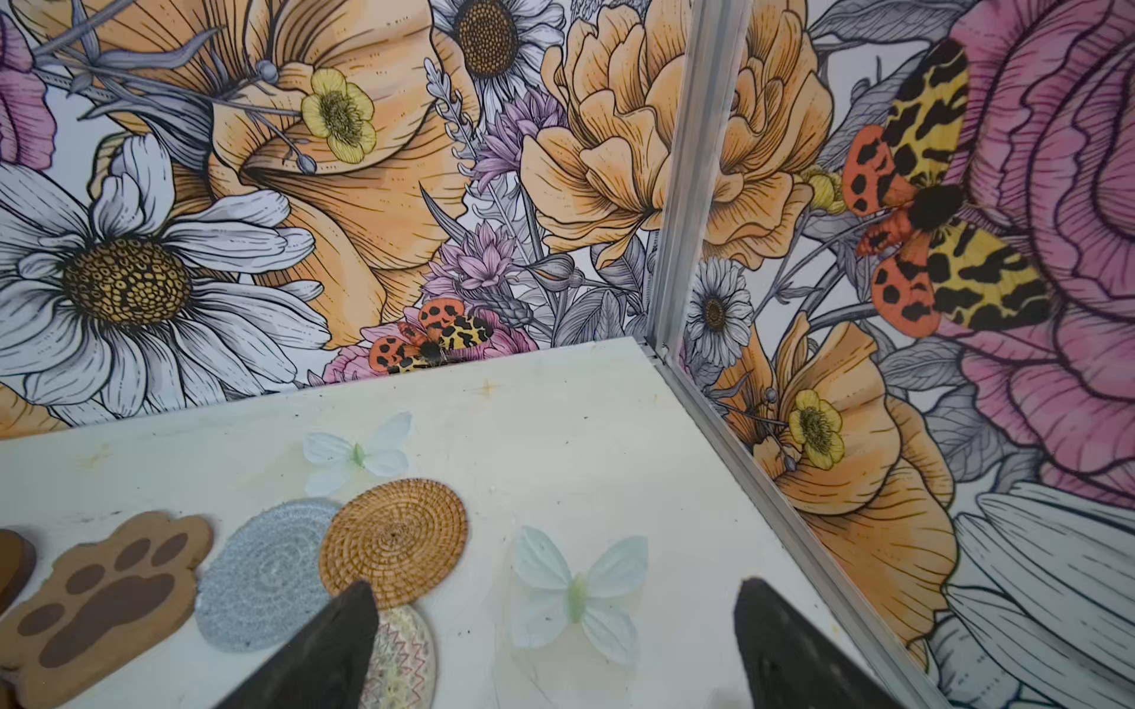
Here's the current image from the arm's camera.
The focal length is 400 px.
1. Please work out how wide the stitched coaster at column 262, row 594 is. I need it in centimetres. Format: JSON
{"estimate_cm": 8.8}
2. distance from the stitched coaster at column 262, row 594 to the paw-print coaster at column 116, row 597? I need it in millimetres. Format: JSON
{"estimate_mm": 104}
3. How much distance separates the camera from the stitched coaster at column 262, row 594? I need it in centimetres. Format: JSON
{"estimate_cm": 28.1}
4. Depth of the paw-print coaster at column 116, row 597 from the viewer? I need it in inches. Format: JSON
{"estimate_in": 11.0}
